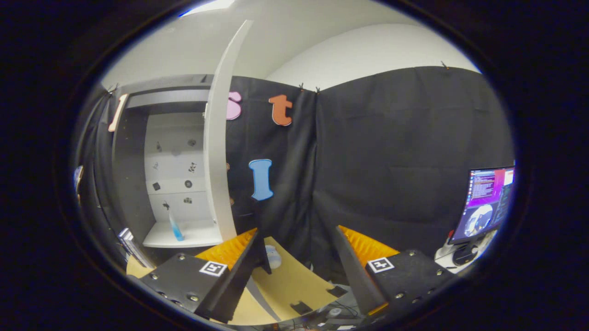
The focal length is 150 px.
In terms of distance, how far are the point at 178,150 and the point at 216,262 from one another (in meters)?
0.72

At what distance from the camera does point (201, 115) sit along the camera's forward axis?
59.3 cm

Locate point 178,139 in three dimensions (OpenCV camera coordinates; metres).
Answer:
(-0.576, -0.174, 0.539)

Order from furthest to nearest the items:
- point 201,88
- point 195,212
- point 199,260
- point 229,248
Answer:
point 195,212, point 201,88, point 229,248, point 199,260

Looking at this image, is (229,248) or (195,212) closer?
(229,248)

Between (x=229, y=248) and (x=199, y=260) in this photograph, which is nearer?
(x=199, y=260)

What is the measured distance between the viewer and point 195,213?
1.909 ft

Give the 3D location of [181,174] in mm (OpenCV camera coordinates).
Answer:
(-547, 18, 555)

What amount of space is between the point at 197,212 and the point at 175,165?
282 mm

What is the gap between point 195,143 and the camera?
0.59 m

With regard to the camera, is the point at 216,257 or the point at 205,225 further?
the point at 205,225

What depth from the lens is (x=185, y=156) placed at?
0.57m

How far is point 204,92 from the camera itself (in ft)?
1.34

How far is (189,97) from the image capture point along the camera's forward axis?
0.38m

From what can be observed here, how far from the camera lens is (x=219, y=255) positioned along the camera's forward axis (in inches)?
3.36

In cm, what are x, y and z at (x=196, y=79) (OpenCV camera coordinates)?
(-65.6, -68.4, 61.3)

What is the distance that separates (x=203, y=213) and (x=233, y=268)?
2.286 feet

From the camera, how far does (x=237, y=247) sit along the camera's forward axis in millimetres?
103

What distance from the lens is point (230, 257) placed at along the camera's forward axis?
8.5 cm

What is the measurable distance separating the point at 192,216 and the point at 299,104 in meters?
0.88

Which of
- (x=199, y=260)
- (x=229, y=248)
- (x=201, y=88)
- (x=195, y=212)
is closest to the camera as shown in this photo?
(x=199, y=260)

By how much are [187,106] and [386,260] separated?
0.74 meters

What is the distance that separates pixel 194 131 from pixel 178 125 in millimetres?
103
